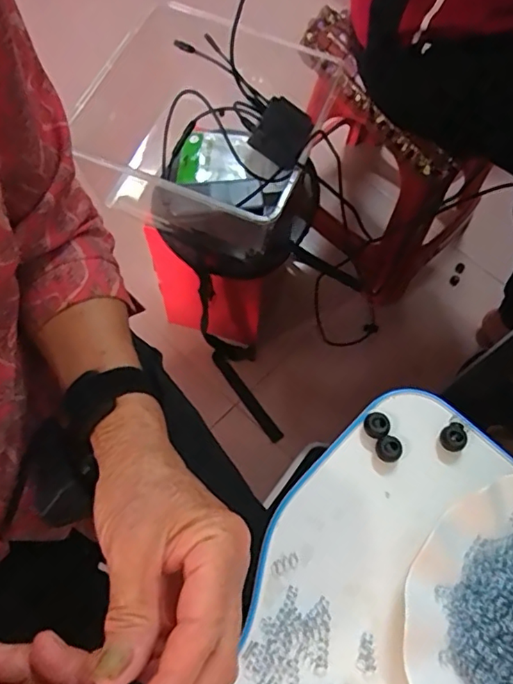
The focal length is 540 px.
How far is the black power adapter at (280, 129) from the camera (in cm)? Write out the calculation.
Edges: (297, 107), (268, 159)
Real size ~ 9.2 cm
Size in pixels = sqrt((297 - 268)**2 + (159 - 107)**2) = 60 px
Depth = focal length * real size / size in pixels = 540 * 9.2 / 60 = 82.8 cm
